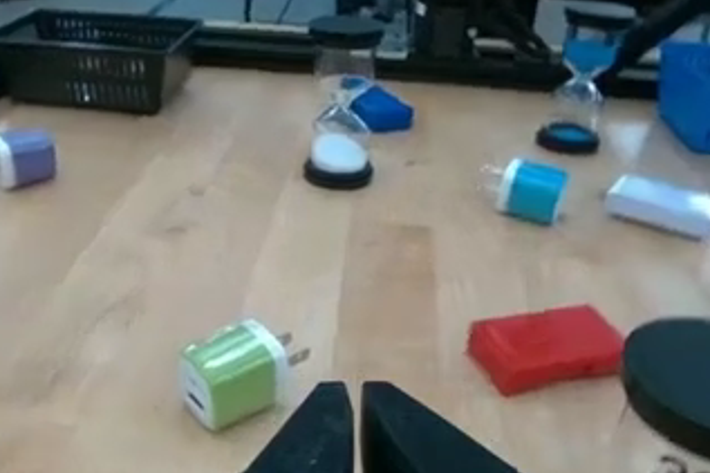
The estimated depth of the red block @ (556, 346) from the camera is 307 millimetres.
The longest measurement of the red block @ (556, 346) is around 64 millimetres.
